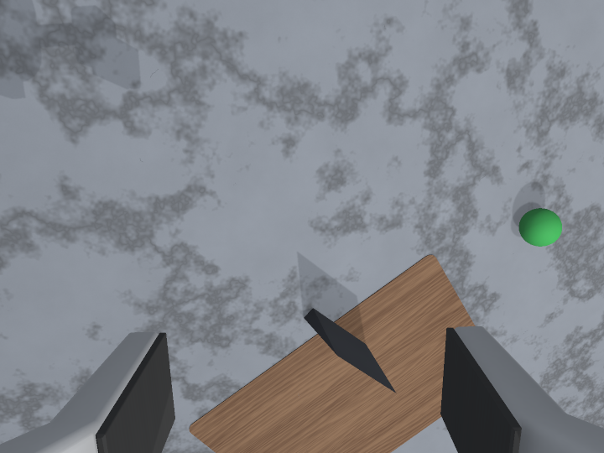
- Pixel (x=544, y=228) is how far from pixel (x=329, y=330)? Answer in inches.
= 9.4
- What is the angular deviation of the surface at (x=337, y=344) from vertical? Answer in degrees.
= 0
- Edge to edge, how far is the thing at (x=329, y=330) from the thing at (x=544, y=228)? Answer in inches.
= 7.8
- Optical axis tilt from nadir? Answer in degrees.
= 27
